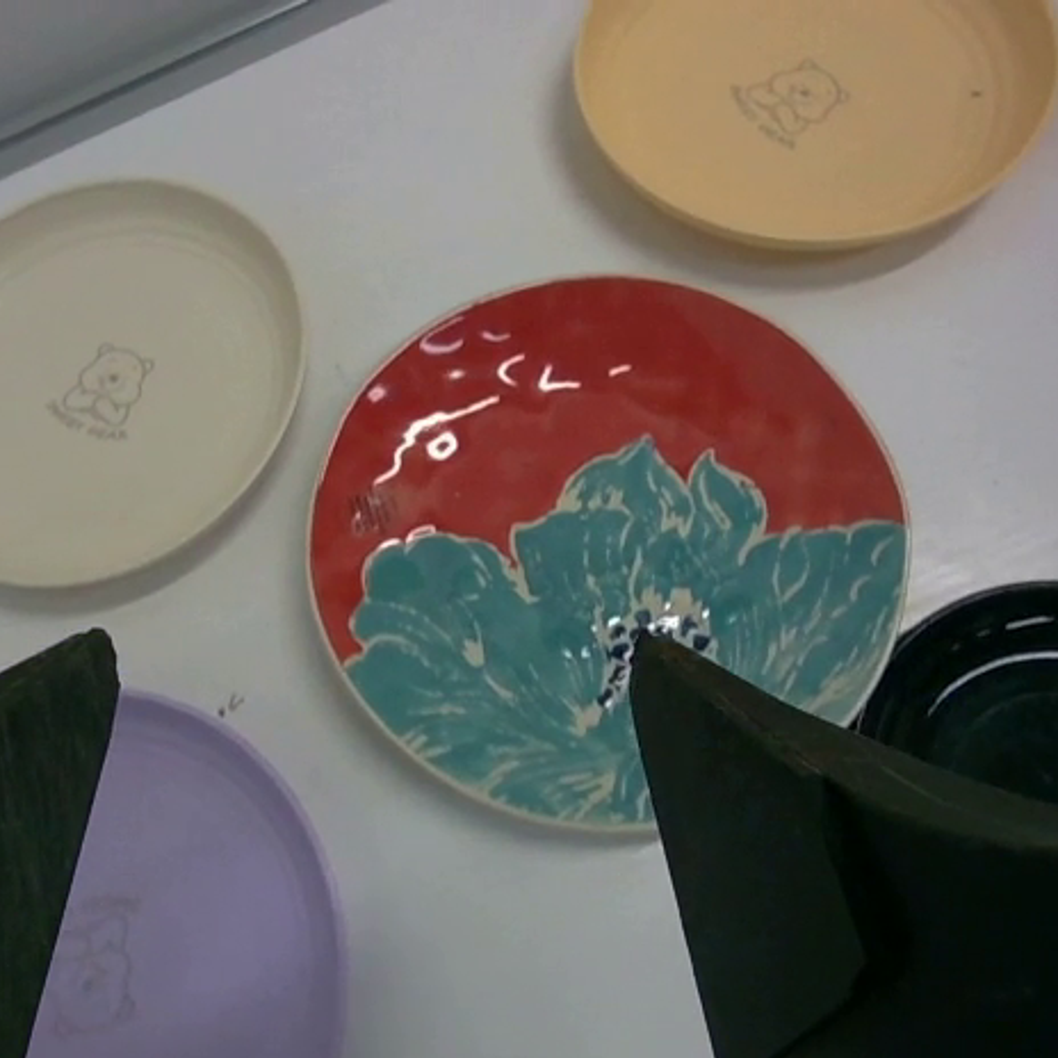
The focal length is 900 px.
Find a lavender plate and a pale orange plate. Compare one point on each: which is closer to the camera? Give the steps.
Lavender plate: at (197, 981), depth ≈ 31.2 cm
Pale orange plate: at (790, 124), depth ≈ 39.8 cm
Depths: 31.2 < 39.8
Closer: lavender plate
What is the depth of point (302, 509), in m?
0.370
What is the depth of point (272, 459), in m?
0.381
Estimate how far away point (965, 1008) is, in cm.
6.3
